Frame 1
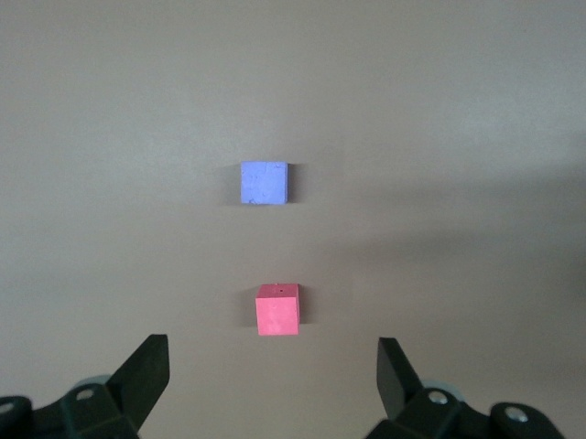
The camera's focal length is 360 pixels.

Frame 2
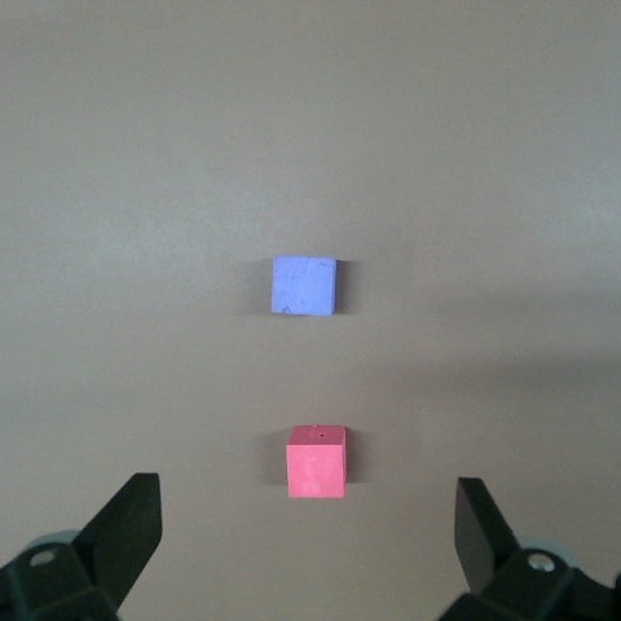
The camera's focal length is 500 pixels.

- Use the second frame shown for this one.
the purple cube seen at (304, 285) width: 0.06 m.
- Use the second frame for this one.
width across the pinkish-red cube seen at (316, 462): 0.06 m.
